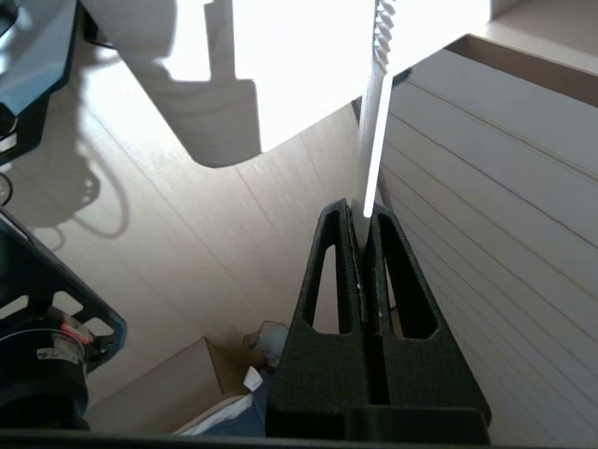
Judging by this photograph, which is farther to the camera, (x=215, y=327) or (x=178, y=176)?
(x=215, y=327)

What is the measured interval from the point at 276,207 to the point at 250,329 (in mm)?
507

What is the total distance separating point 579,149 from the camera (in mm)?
505

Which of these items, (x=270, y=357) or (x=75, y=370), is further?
(x=270, y=357)

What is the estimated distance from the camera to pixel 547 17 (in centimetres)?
24.1

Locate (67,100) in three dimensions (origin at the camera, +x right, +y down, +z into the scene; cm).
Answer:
(-49.1, -26.4, 88.1)

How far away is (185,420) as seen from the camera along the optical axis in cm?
122.9

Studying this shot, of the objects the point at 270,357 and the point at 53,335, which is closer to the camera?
the point at 53,335

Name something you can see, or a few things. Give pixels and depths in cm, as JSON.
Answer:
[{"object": "panelled wall", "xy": [544, 217], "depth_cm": 64.9}]

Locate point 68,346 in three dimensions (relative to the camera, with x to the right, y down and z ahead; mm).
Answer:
(-225, 119, 404)

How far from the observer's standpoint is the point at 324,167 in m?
1.176

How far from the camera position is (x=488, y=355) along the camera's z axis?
1.302 metres

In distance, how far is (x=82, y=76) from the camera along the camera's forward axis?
2.833 ft

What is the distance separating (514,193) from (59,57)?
2.554ft

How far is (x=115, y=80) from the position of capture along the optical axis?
887 mm

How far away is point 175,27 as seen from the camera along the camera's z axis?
183 millimetres

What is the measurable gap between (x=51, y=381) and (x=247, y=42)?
13.52 inches

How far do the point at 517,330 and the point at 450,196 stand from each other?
402 mm
